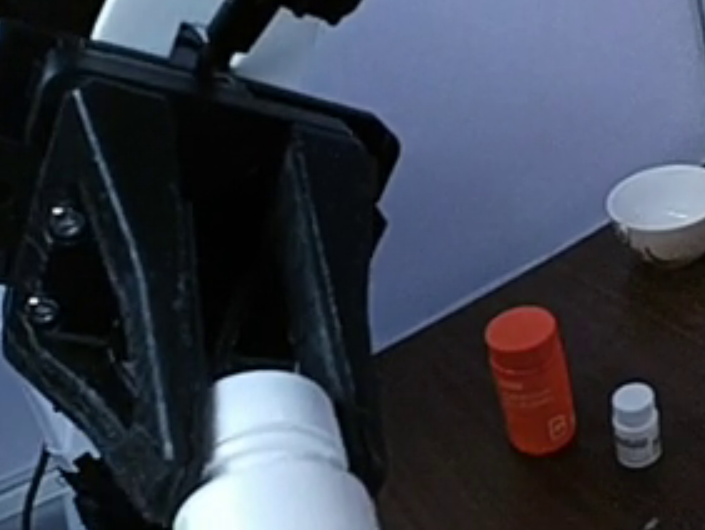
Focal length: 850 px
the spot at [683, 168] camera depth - 79 cm.
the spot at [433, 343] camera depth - 80 cm.
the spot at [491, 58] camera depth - 82 cm.
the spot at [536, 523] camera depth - 58 cm.
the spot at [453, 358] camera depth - 77 cm.
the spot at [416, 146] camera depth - 82 cm.
